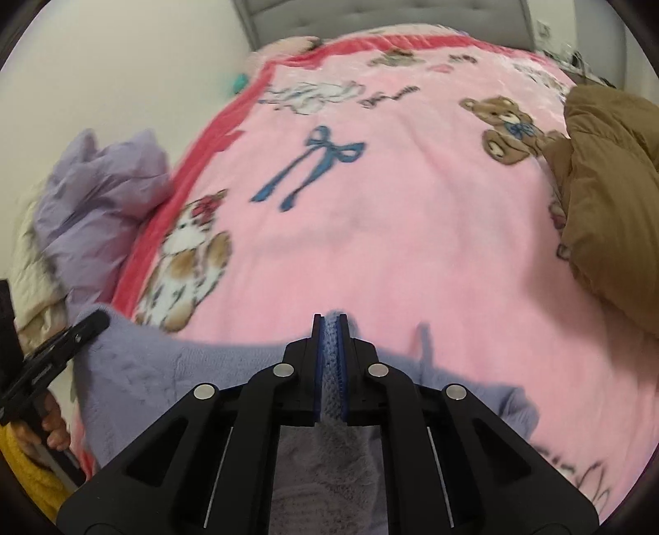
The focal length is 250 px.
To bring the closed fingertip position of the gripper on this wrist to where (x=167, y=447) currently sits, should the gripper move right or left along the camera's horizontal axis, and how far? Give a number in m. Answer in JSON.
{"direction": "left", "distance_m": 0.043}

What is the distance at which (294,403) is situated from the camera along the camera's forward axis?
0.06m

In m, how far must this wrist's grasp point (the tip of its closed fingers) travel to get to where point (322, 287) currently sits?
0.11

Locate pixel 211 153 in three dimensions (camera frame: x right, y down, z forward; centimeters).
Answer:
(-25.9, -23.7, 48.2)

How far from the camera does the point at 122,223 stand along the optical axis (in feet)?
1.16

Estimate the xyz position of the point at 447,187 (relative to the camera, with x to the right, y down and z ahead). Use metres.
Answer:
(0.133, -0.083, 0.254)

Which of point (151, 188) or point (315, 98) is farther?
point (315, 98)

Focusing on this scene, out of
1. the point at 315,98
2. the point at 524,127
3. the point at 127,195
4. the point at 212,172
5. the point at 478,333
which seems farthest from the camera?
the point at 315,98

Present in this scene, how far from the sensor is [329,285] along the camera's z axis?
0.23 meters

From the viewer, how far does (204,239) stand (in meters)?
0.32

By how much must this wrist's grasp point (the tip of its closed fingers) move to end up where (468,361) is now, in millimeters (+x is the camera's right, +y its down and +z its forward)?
(105, 40, 32)

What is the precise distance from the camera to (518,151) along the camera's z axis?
24.8 cm

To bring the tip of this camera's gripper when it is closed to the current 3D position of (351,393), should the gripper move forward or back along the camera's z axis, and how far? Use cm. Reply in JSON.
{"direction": "back", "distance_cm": 6.4}

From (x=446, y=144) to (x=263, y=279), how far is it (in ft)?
0.95

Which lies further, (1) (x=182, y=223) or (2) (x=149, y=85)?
(2) (x=149, y=85)

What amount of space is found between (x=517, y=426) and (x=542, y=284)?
12.9 cm

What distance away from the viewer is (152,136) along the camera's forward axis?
0.36 metres

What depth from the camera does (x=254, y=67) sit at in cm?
80.3

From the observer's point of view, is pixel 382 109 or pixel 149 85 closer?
pixel 382 109

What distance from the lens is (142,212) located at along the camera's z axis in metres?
0.39

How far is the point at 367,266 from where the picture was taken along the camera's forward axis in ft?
0.76

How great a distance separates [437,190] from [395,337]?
16.7cm

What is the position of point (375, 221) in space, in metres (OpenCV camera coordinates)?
(0.048, -0.041, 0.258)

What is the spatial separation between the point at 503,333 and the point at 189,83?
1.14 m

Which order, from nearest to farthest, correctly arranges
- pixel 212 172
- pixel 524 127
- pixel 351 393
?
pixel 351 393 → pixel 524 127 → pixel 212 172

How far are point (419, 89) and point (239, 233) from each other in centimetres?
43.8

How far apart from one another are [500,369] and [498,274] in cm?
8.3
